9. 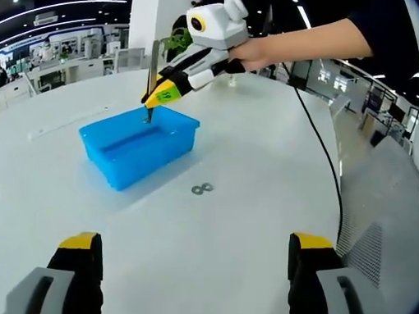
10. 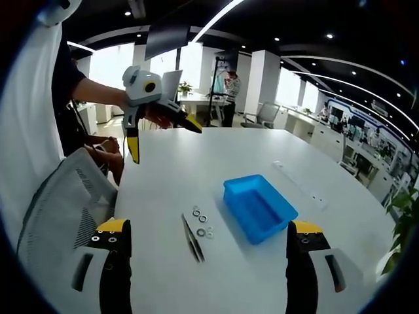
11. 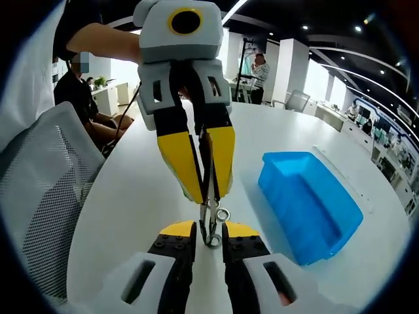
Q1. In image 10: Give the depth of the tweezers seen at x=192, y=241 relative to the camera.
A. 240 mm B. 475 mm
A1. A.

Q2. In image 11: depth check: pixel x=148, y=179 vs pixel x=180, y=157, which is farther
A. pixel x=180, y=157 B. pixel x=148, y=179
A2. B.

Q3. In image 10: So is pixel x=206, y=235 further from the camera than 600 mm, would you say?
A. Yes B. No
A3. B.

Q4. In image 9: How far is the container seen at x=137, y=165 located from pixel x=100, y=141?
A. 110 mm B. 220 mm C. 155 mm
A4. A.

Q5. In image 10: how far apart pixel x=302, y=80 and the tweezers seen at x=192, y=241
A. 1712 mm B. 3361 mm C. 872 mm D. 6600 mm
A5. D.

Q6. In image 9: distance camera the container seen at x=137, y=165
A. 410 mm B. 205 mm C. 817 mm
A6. B.

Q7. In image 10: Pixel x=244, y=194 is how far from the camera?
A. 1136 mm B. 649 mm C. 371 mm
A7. C.

